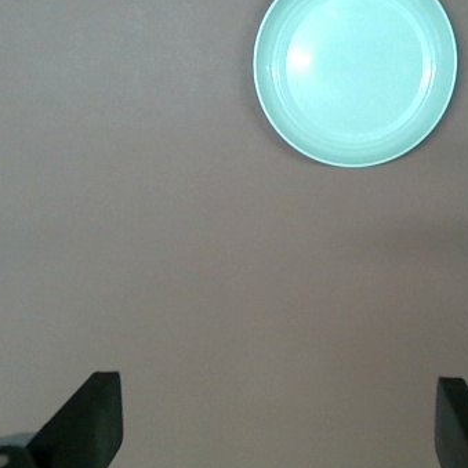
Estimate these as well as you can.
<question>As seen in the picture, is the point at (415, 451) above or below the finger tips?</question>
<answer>below</answer>
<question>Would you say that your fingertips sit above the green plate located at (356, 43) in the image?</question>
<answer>no</answer>
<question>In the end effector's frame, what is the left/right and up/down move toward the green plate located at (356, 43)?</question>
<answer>right 5cm; up 19cm</answer>
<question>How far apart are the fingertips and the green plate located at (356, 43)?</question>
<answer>44cm</answer>
